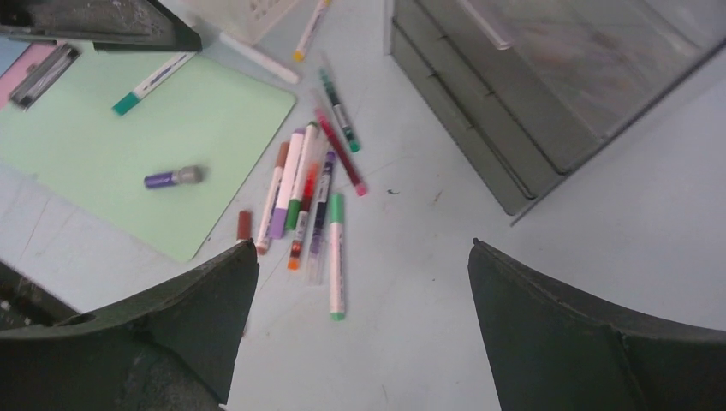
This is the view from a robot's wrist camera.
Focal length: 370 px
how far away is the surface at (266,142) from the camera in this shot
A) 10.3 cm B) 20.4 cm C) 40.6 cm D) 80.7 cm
C
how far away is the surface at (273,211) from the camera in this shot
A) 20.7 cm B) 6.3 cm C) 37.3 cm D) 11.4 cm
C
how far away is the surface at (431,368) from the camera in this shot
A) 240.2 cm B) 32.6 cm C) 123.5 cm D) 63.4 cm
B
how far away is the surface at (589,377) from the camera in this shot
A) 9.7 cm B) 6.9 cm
B
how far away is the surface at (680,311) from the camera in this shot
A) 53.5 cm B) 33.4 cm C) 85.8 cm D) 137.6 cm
B
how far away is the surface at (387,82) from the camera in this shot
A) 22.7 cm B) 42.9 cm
B
